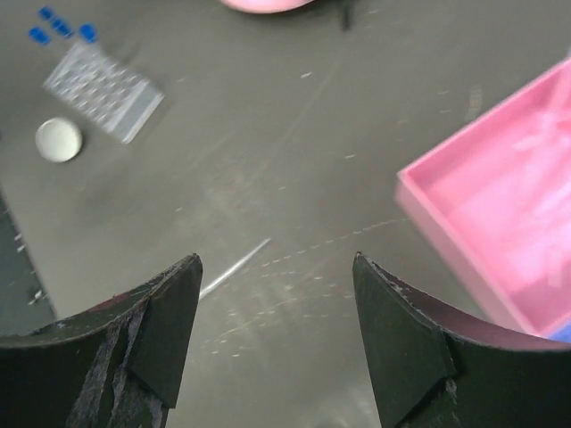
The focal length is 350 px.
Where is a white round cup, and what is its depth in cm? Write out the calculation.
Position in the image: (58, 135)
Edges: (38, 150), (79, 130)
Size in pixels = sqrt((79 - 38)^2 + (150 - 130)^2) = 46 px
True size ≈ 6.0 cm
Distance = focal length * true size / size in pixels = 350 * 6.0 / 46 = 45.7 cm
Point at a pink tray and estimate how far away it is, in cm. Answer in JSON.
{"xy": [459, 193], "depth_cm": 33.0}
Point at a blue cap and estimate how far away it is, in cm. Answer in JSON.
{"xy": [37, 33], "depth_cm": 38.6}
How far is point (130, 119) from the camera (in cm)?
41.9
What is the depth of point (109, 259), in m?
0.405
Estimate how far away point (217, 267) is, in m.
0.373
